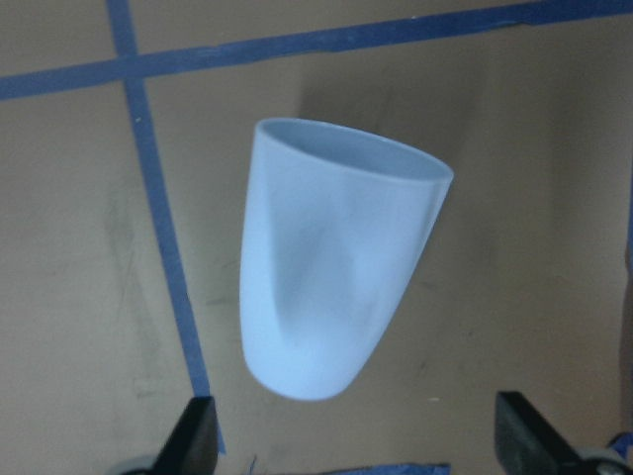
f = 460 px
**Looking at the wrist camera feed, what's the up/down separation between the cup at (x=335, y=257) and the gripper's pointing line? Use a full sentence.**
In the eye-in-hand camera, the up/down gap between the gripper's aim and the cup at (x=335, y=257) is 4.8 centimeters up.

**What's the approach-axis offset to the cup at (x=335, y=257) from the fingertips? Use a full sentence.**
For the fingertips to be even with the cup at (x=335, y=257), the arm must advance 2.8 centimeters.

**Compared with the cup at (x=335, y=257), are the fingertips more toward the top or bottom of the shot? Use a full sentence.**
The fingertips are nearer the bottom of the shot than the cup at (x=335, y=257).

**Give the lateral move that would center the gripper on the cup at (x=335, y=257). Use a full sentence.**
The off-center distance of the cup at (x=335, y=257) from the gripper centerline is 0.5 centimeters to the left.

